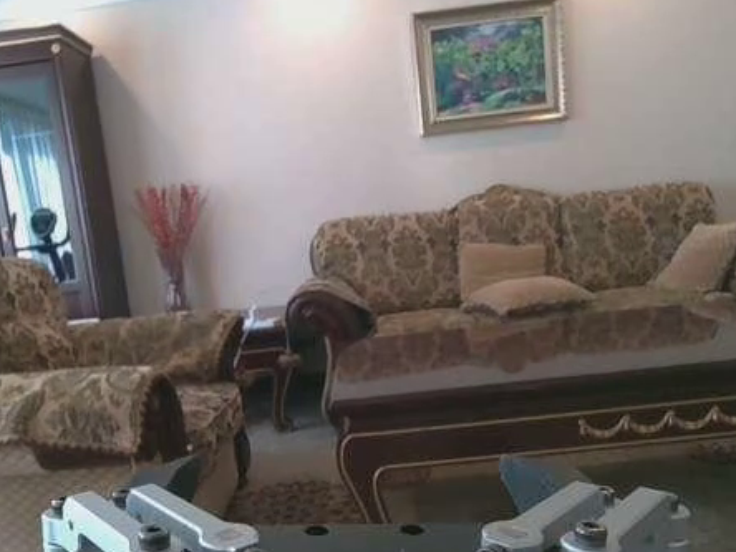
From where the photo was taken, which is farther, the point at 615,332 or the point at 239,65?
the point at 239,65

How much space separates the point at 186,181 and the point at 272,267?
0.702m

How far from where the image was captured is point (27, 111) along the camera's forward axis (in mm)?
3322

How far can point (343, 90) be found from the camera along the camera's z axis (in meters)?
3.731

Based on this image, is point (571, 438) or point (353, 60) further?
point (353, 60)

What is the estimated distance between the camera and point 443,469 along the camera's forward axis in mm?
2424

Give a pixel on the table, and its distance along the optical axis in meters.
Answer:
(579, 385), 1.648 meters

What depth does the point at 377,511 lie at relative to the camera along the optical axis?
1.700 m

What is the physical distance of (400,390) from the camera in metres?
1.674

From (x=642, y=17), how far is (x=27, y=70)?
3.262m

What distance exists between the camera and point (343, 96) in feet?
12.247

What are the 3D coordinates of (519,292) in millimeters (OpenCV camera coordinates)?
(662, 78, 2941)

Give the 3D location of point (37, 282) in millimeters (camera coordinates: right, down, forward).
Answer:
(-1174, 22, 2234)

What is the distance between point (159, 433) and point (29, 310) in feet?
2.953

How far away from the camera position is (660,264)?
3448 mm

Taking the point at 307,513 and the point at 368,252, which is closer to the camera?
the point at 307,513

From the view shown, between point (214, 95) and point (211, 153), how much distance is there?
12.71 inches

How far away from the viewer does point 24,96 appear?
3302 mm
